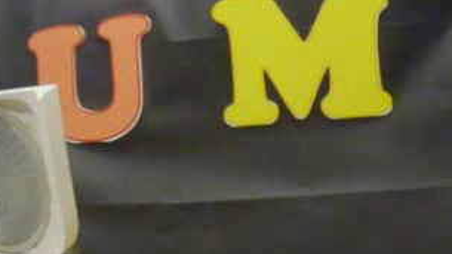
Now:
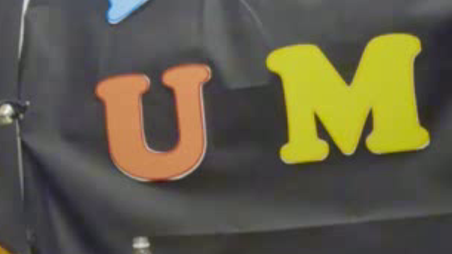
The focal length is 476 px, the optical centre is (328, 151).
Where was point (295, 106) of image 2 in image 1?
[242, 61]
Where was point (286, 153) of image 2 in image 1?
[231, 115]
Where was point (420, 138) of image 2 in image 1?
[381, 104]
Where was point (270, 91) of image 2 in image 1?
[215, 44]
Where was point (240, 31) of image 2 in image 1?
out of view
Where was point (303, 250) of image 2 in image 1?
[244, 226]
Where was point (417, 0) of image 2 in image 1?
out of view
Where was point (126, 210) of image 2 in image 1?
hidden
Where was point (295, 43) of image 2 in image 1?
out of view
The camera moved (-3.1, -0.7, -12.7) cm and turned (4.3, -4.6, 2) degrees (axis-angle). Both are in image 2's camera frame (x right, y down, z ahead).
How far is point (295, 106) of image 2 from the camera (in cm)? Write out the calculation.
Same point in image 1: (242, 61)
Lens distortion: too large to triangulate
Depth ≈ 111.7 cm
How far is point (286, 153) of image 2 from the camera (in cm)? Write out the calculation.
Same point in image 1: (231, 115)
Lens distortion: too large to triangulate
Depth ≈ 111.5 cm
